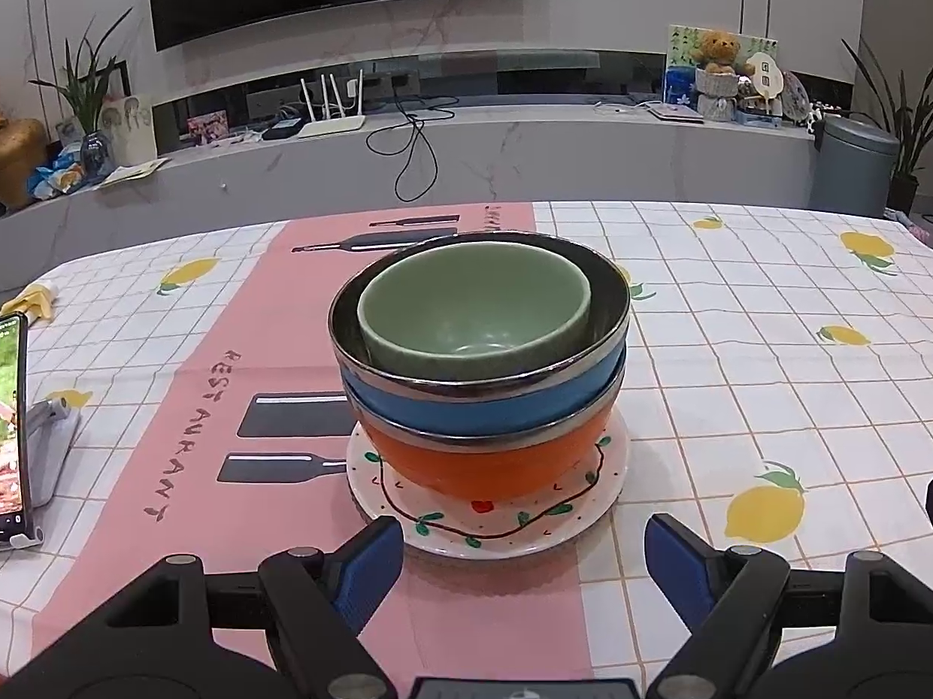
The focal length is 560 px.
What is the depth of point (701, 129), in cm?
141.3
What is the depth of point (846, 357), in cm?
38.0
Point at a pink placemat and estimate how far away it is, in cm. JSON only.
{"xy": [514, 618], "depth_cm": 23.2}
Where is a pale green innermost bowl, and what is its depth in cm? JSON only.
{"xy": [481, 309], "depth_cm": 24.4}
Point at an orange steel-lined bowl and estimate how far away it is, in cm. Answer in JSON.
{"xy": [498, 475], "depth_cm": 21.1}
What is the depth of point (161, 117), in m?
1.461
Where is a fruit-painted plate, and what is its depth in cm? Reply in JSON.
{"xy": [443, 526], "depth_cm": 24.5}
